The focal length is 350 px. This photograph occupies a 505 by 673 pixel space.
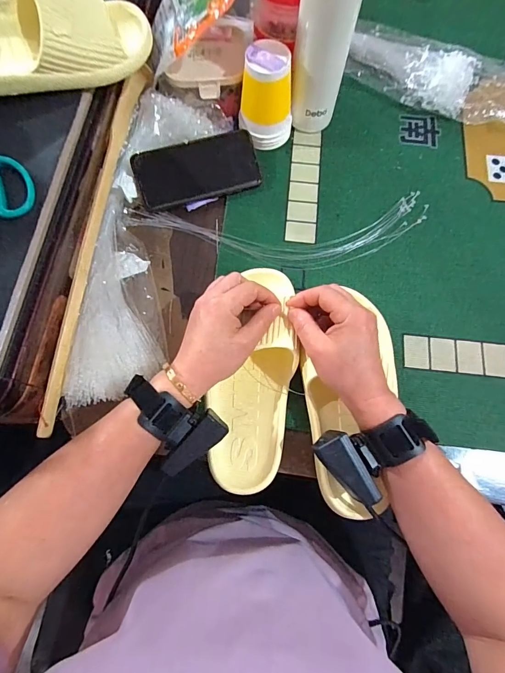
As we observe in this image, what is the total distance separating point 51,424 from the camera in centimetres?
37.0

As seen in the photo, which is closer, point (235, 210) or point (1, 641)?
point (1, 641)

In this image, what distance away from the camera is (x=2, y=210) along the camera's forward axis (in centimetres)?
33.6

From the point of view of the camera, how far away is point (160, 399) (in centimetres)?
31.0

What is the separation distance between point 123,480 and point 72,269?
239 millimetres

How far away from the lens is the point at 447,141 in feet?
1.663

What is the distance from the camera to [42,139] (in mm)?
371

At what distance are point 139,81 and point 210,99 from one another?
98 millimetres

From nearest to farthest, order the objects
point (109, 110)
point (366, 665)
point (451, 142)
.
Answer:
point (366, 665) < point (109, 110) < point (451, 142)

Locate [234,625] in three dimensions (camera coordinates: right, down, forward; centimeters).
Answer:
(-1.2, 20.0, 24.5)

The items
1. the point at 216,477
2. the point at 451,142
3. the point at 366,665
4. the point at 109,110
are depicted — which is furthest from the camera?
the point at 451,142

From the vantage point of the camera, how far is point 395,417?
0.314m

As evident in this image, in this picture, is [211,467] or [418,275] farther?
[418,275]

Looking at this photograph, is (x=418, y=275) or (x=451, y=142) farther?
(x=451, y=142)

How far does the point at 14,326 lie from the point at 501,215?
591 mm

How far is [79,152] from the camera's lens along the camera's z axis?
0.394m

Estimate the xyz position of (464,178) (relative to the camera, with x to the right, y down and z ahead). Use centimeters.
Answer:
(29.2, -21.8, 48.9)

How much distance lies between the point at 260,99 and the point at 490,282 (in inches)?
14.39

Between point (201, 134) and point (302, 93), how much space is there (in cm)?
14.2

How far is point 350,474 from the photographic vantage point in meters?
0.323

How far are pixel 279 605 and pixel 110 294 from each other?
0.349m

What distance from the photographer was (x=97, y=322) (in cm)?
39.7

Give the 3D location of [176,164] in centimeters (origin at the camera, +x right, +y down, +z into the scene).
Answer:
(-10.1, -22.7, 46.8)
